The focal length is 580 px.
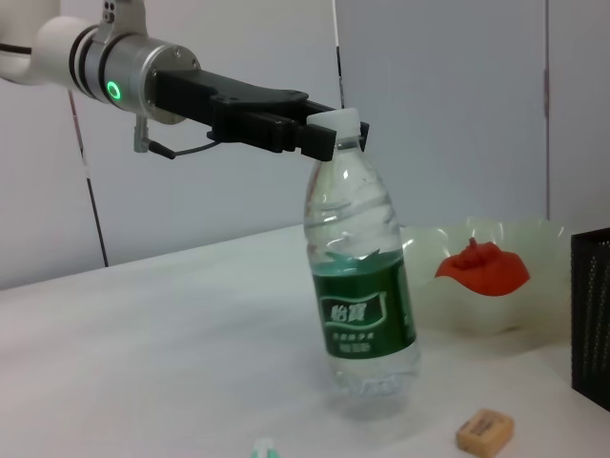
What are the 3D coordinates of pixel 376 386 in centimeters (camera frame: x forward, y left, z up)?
(36.2, -4.0, -9.8)

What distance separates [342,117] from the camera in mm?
343

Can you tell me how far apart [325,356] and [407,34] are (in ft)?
1.540

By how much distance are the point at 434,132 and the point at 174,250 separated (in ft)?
1.394

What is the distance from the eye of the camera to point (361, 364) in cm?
35.7

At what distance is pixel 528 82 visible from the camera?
0.608 m

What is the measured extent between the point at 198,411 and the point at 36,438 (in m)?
0.112

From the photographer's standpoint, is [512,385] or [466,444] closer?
[466,444]

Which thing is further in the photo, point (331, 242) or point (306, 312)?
point (306, 312)

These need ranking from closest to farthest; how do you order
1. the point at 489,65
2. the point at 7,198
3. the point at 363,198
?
1. the point at 363,198
2. the point at 489,65
3. the point at 7,198

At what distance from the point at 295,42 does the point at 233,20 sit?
0.101 m

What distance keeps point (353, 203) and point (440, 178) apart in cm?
45.2

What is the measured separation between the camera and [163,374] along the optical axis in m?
0.482

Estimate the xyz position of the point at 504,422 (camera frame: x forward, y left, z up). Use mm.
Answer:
(351, -116, -115)

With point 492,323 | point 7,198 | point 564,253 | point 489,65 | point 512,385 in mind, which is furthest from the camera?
point 7,198

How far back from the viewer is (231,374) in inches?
18.53

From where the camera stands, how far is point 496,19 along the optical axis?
2.056ft

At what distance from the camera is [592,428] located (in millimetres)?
355

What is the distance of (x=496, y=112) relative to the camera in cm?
65.6

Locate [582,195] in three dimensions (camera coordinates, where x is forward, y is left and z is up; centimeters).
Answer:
(57.9, -27.0, 3.5)

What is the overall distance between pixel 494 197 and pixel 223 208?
16.29 inches

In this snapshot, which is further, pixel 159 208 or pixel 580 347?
pixel 159 208

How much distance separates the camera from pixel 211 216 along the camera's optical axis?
2.943 feet
